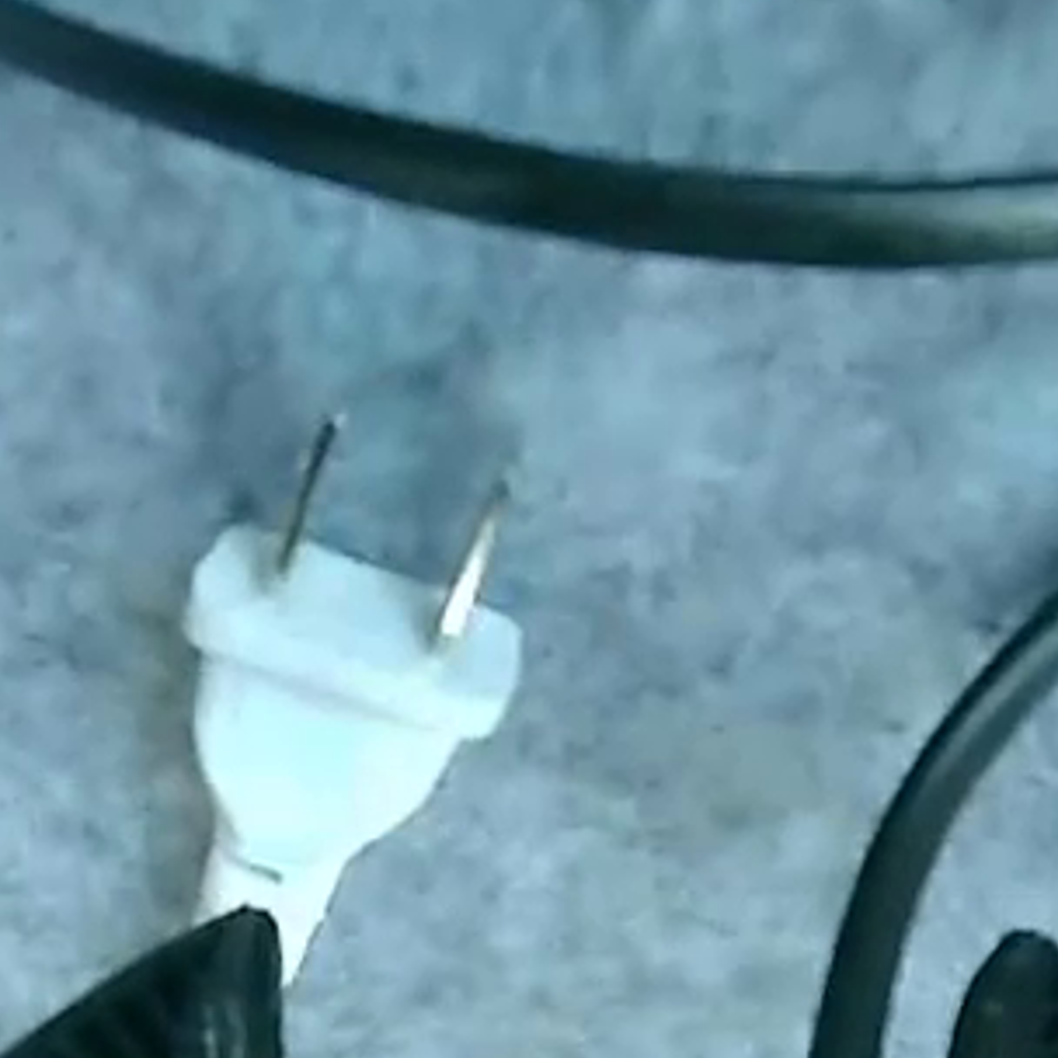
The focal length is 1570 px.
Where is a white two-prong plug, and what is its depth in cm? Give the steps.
Location: (349, 673)
Edge pixels: (196, 578), (440, 774)
Span in pixels = sqrt((440 - 196)**2 + (774 - 578)**2) = 313 px
Real span ~ 2.5 cm
Depth = focal length * real span / span in pixels = 1570 * 2.5 / 313 = 12.5 cm
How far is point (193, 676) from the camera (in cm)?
12.8
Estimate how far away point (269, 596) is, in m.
0.120
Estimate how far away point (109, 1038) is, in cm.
10.8
